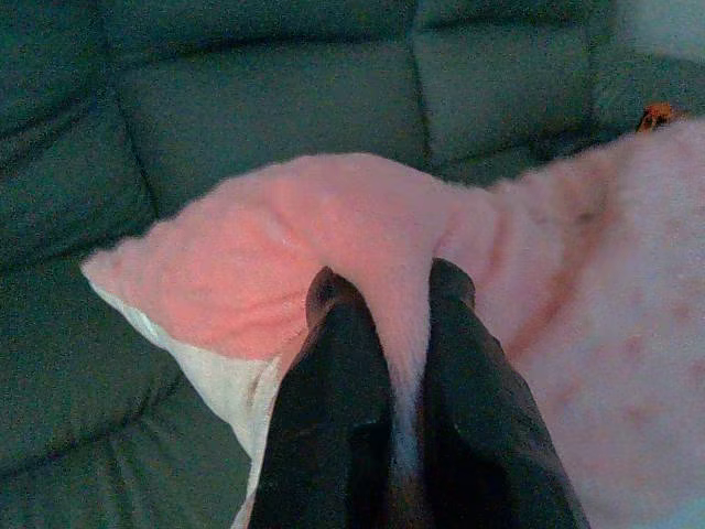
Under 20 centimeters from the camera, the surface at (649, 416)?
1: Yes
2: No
1
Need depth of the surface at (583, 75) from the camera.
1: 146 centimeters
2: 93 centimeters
2
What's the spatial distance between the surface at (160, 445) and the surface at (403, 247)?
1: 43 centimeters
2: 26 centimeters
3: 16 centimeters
1
